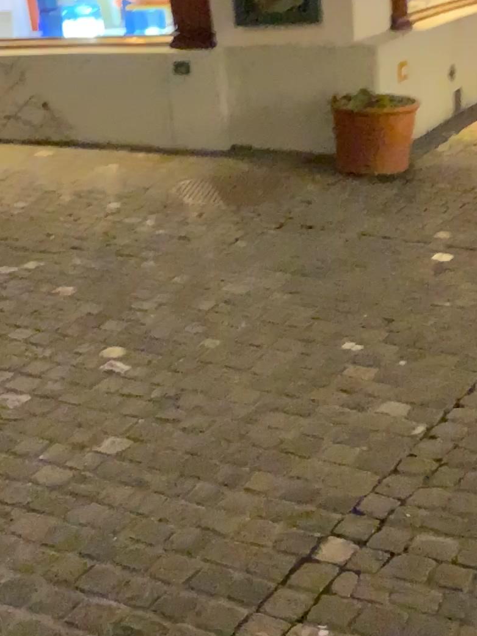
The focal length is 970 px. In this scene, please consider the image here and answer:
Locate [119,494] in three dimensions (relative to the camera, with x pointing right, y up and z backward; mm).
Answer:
(-305, -454, -2523)

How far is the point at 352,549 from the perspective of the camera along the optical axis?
225 centimetres

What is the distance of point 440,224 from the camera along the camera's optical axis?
4.53 meters

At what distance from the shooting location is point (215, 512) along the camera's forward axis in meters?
2.43

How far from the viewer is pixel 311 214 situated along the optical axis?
472cm

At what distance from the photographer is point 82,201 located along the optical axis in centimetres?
504

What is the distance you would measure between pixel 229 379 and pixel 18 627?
1.24 meters

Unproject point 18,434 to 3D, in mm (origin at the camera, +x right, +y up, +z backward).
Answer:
(-631, -337, -2846)

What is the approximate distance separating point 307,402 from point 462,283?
116 cm

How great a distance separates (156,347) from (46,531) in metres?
1.09

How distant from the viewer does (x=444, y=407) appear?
2871 millimetres

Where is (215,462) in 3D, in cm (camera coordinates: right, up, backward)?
(-6, -39, -265)

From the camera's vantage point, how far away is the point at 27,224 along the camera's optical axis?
4773 mm

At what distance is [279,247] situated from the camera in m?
4.32

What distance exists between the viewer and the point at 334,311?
3.63m
